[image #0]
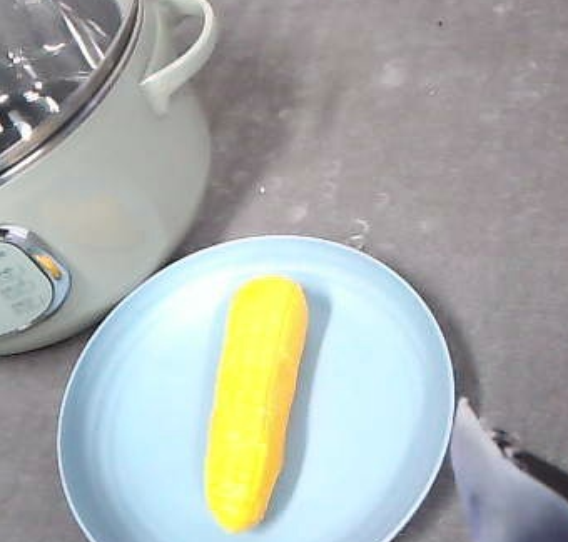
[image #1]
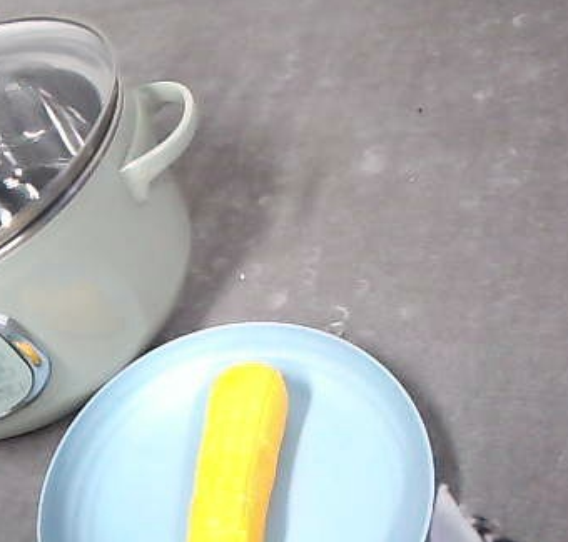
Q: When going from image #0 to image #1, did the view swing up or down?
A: up
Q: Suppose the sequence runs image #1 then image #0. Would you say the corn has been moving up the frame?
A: yes
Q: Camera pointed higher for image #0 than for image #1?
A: no
